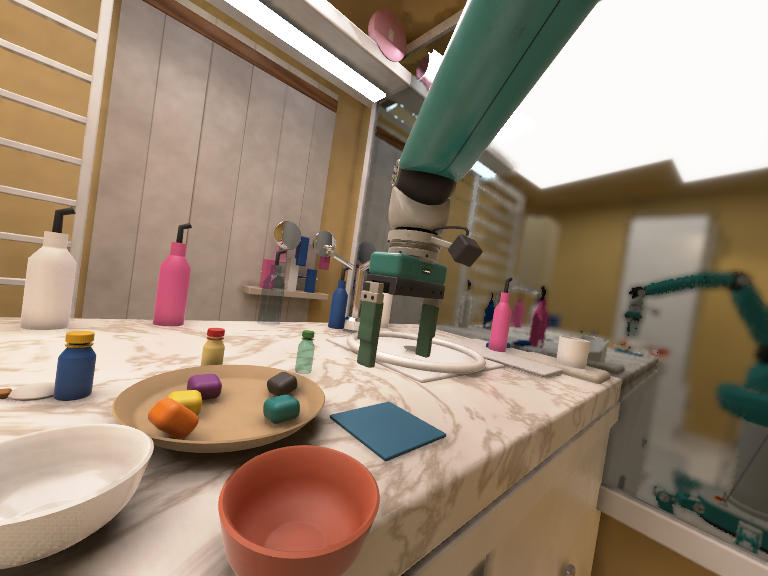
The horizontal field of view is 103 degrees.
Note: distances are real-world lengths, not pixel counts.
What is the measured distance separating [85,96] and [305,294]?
1.309 metres

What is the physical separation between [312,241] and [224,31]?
1.169 metres

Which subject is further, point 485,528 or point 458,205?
point 458,205

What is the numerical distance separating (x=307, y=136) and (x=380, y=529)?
2113 millimetres

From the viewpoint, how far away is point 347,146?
2.170 m

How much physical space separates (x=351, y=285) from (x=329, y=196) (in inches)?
26.26

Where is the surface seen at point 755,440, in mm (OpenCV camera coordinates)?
(895, 367, 732)

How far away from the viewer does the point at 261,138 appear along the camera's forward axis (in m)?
1.754

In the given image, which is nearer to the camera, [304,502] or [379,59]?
[304,502]

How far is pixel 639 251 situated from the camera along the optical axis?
3.027ft

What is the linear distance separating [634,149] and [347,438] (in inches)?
46.94

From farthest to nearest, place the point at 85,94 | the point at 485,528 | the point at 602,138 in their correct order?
the point at 85,94 → the point at 602,138 → the point at 485,528

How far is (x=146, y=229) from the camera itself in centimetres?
145.1

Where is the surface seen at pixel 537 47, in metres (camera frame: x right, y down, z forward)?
(0.104, -0.164, 0.207)

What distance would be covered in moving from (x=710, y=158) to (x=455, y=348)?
870mm

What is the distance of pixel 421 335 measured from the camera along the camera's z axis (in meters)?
0.439

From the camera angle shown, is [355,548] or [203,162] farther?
[203,162]

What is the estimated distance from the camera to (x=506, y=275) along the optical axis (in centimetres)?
121.7

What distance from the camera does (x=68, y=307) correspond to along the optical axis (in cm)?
62.0

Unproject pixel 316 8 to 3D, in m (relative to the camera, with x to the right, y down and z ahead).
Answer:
(-0.293, -1.213, 1.318)

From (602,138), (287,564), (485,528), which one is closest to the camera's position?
(287,564)

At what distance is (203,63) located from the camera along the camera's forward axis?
1528mm

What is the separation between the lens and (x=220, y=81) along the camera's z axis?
1586 millimetres
